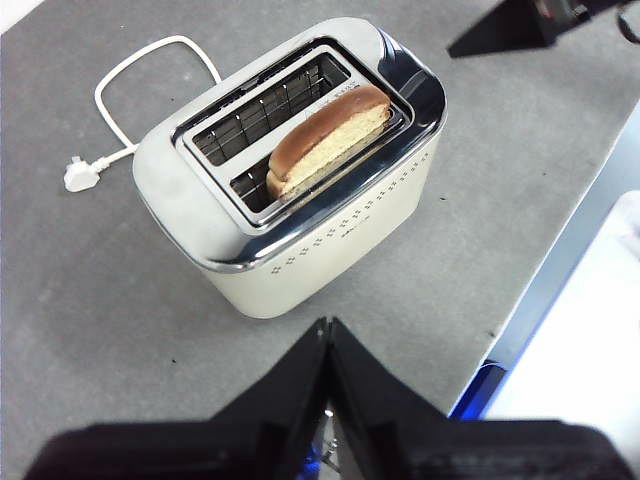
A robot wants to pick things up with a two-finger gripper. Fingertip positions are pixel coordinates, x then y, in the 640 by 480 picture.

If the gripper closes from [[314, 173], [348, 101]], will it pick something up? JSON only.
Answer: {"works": false, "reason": "too_narrow"}

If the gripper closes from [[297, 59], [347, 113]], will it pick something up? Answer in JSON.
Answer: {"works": false, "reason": "finger_hits_object"}

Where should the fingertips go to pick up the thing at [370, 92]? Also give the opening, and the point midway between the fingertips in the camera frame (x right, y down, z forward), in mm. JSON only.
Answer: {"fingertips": [[290, 121], [374, 152]], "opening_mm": 70, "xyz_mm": [3, -80, 347]}

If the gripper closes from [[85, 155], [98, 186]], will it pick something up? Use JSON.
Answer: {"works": true}

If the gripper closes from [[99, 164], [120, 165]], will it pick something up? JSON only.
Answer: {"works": false, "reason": "finger_hits_object"}

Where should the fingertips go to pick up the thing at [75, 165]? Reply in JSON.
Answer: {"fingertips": [[86, 155], [98, 186]]}

